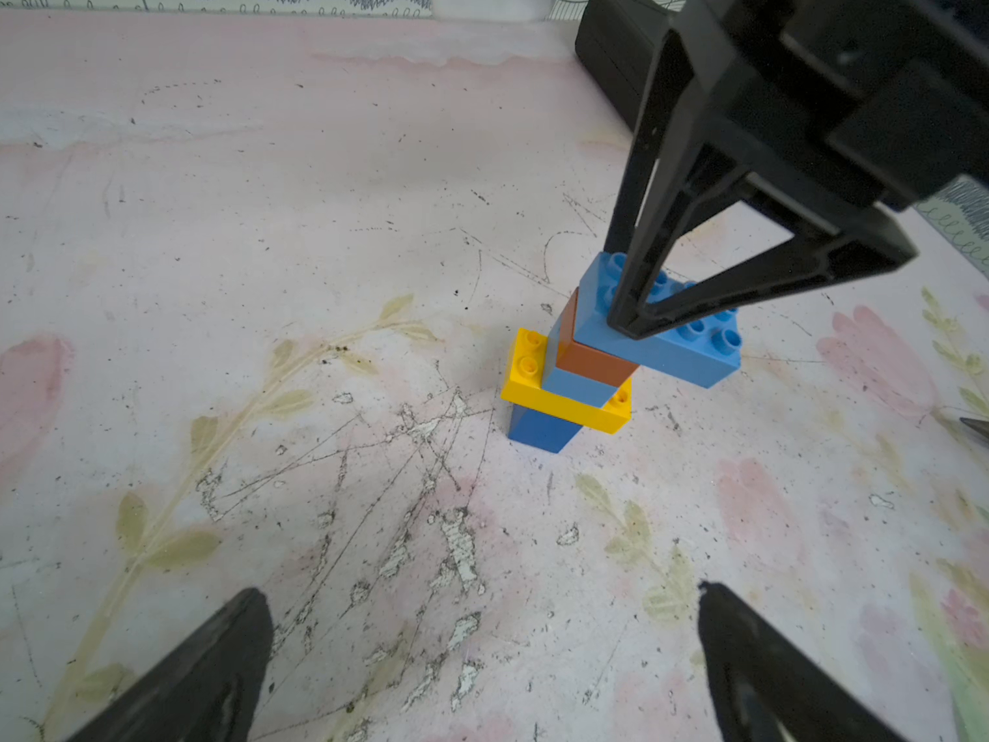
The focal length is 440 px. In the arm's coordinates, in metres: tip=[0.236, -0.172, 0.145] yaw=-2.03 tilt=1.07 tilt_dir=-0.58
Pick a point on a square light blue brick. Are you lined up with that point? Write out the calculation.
Square light blue brick: pixel (578, 386)
Spot straight below the gripper: (425, 644)
Offset right in the image ~ 0.058 m
Offset up in the image ~ 0.093 m
Image right, in the arm's axes = (cos(yaw), sin(yaw)) = (cos(-2.03), sin(-2.03)) = (-0.443, -0.896)
Image up, in the arm's axes = (-sin(yaw), cos(yaw)) = (0.896, -0.443)
Move = offset right * image right + offset up * image up = 0.058 * (-0.443, -0.896) + 0.093 * (0.896, -0.443) = (0.058, -0.093) m
Goal = tip + move = (0.236, -0.172) + (0.058, -0.093) = (0.294, -0.265) m
Length of the move = sqrt(0.058**2 + (-0.093)**2) = 0.110 m
Lined up (within 0.02 m)? 0.110 >= 0.02, so no
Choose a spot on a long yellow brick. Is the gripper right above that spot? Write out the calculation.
Long yellow brick: pixel (527, 362)
Spot straight below the gripper: (425, 644)
Offset right in the image ~ 0.037 m
Offset up in the image ~ 0.110 m
Image right, in the arm's axes = (cos(yaw), sin(yaw)) = (cos(-2.03), sin(-2.03)) = (-0.443, -0.896)
Image up, in the arm's axes = (-sin(yaw), cos(yaw)) = (0.896, -0.443)
Move = offset right * image right + offset up * image up = 0.037 * (-0.443, -0.896) + 0.110 * (0.896, -0.443) = (0.082, -0.082) m
Goal = tip + move = (0.236, -0.172) + (0.082, -0.082) = (0.318, -0.254) m
Length of the move = sqrt(0.082**2 + (-0.082)**2) = 0.116 m
Lined up (within 0.02 m)? 0.116 >= 0.02, so no
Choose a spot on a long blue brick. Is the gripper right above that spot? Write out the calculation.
Long blue brick: pixel (680, 349)
Spot straight below the gripper: (425, 644)
Offset right in the image ~ 0.082 m
Offset up in the image ~ 0.087 m
Image right, in the arm's axes = (cos(yaw), sin(yaw)) = (cos(-2.03), sin(-2.03)) = (-0.443, -0.896)
Image up, in the arm's axes = (-sin(yaw), cos(yaw)) = (0.896, -0.443)
Move = offset right * image right + offset up * image up = 0.082 * (-0.443, -0.896) + 0.087 * (0.896, -0.443) = (0.042, -0.112) m
Goal = tip + move = (0.236, -0.172) + (0.042, -0.112) = (0.278, -0.284) m
Length of the move = sqrt(0.042**2 + (-0.112)**2) = 0.120 m
Lined up (within 0.02 m)? 0.120 >= 0.02, so no
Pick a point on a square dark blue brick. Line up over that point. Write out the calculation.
Square dark blue brick: pixel (543, 431)
Spot straight below the gripper: (425, 644)
Offset right in the image ~ 0.057 m
Offset up in the image ~ 0.095 m
Image right, in the arm's axes = (cos(yaw), sin(yaw)) = (cos(-2.03), sin(-2.03)) = (-0.443, -0.896)
Image up, in the arm's axes = (-sin(yaw), cos(yaw)) = (0.896, -0.443)
Move = offset right * image right + offset up * image up = 0.057 * (-0.443, -0.896) + 0.095 * (0.896, -0.443) = (0.060, -0.093) m
Goal = tip + move = (0.236, -0.172) + (0.060, -0.093) = (0.296, -0.265) m
Length of the move = sqrt(0.060**2 + (-0.093)**2) = 0.111 m
Already lined up (within 0.02 m)? 0.111 >= 0.02, so no
